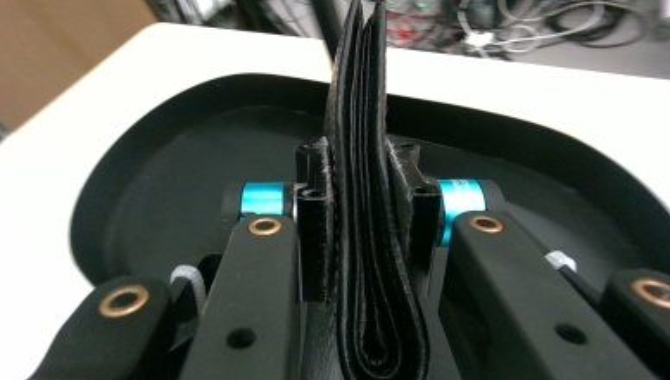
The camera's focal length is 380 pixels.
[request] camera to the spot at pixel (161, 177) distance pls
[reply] Close to 0.248 metres.
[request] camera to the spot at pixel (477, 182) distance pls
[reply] Close to 0.093 metres.
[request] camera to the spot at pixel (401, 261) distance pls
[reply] Close to 0.087 metres.
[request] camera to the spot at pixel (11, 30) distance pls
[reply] Close to 0.642 metres.
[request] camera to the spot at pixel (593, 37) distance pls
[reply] Close to 1.129 metres.
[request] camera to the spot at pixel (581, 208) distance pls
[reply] Close to 0.148 metres.
